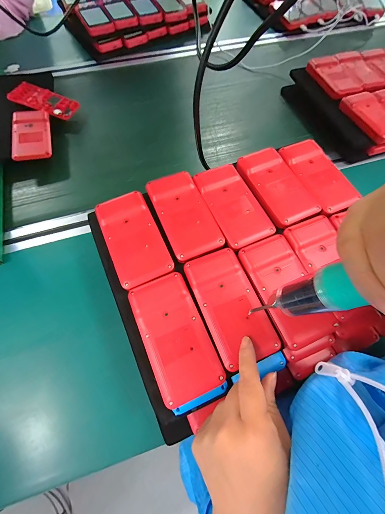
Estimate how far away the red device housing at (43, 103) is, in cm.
47.1
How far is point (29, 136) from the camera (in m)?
0.42
